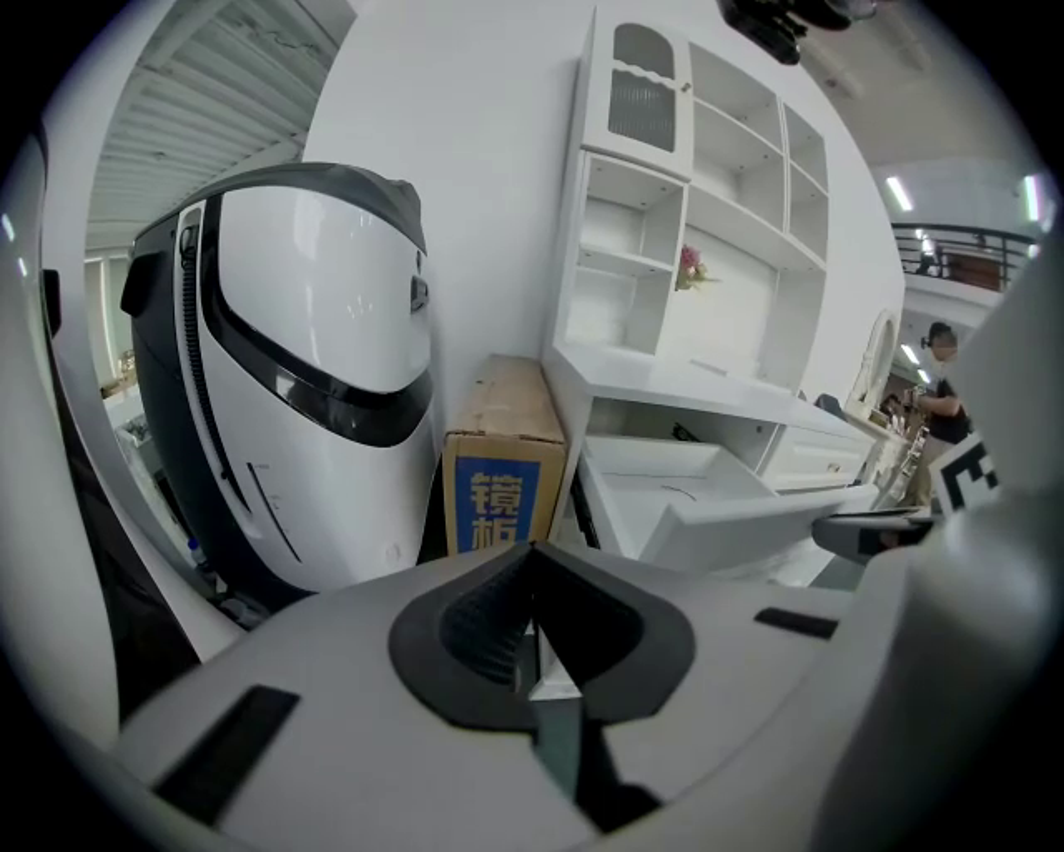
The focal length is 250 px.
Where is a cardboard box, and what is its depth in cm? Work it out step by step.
Pixel: (504, 453)
Endpoints: (444, 456), (563, 450)
Apparent size = sqrt((563 - 444)^2 + (456 - 450)^2) = 119 px
Actual size: about 14.6 cm
Distance = focal length * actual size / apparent size = 250 * 14.6 / 119 = 30.7 cm
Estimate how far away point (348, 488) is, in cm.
35.8
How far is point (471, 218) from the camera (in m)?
0.664
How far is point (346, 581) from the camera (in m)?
0.413
